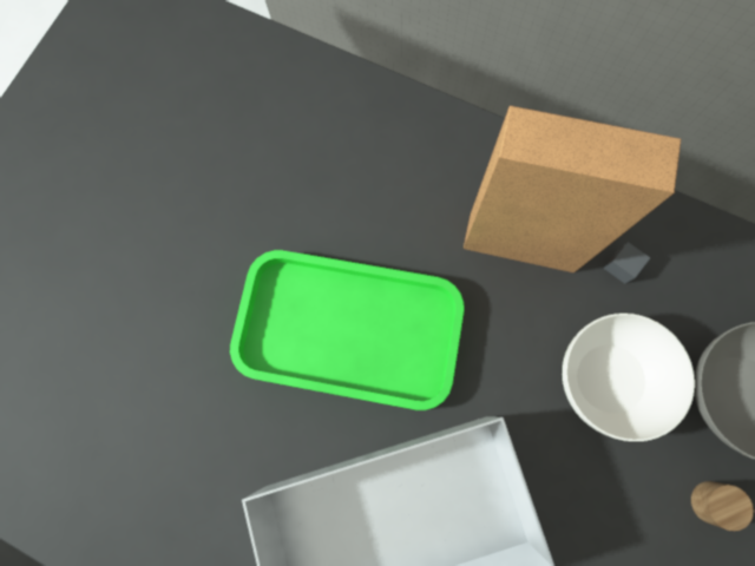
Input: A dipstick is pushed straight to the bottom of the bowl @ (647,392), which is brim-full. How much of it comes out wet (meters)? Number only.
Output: 0.04
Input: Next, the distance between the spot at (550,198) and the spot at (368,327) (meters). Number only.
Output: 0.22
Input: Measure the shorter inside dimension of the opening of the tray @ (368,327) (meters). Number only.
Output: 0.11
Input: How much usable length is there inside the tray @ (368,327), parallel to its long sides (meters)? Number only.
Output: 0.19
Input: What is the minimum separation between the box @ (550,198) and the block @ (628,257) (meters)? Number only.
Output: 0.03
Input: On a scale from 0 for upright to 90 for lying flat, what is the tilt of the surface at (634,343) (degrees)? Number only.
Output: 44
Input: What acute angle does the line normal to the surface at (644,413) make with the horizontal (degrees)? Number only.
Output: 43
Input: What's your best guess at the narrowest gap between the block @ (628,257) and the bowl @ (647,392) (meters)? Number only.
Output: 0.04
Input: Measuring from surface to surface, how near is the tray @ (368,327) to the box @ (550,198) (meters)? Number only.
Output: 0.04
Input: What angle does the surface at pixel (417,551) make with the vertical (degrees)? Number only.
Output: 90
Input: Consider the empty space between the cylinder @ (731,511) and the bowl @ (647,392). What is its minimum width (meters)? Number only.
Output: 0.06
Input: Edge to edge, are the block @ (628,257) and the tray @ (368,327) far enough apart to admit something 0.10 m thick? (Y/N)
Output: Y
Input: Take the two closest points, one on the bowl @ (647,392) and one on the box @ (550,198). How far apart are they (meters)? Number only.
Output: 0.05
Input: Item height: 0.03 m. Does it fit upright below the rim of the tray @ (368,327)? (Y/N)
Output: N
